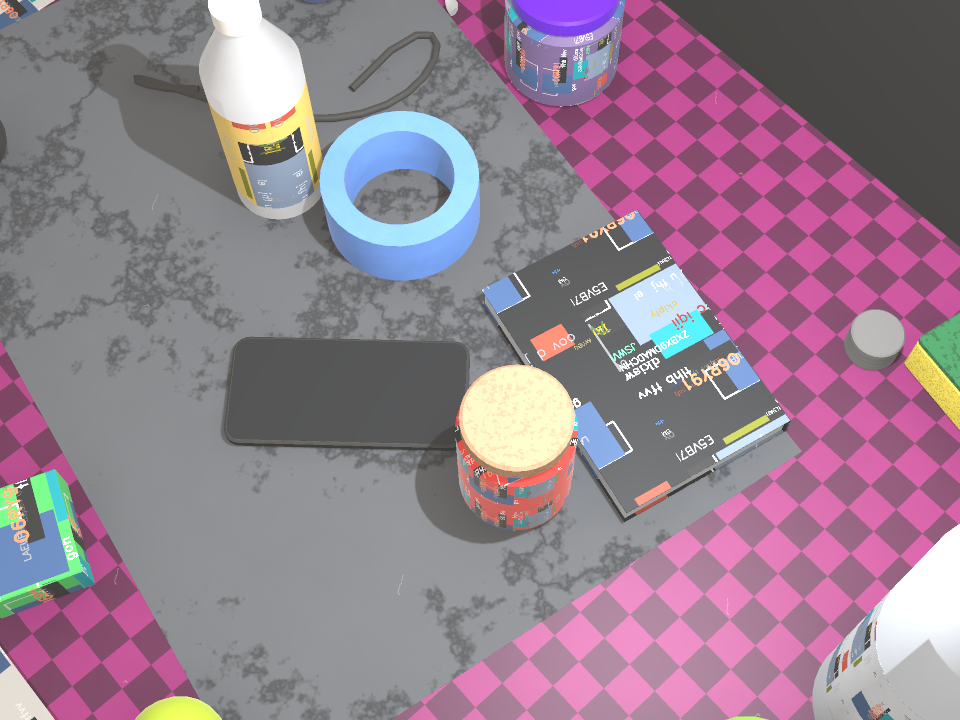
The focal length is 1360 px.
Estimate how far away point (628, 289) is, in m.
0.93
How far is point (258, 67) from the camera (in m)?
0.84
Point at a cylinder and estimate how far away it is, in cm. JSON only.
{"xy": [874, 339], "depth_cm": 90.2}
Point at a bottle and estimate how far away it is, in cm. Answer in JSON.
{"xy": [261, 110], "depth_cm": 85.6}
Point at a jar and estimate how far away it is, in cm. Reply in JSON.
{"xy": [516, 446], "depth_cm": 78.2}
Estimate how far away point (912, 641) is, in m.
0.63
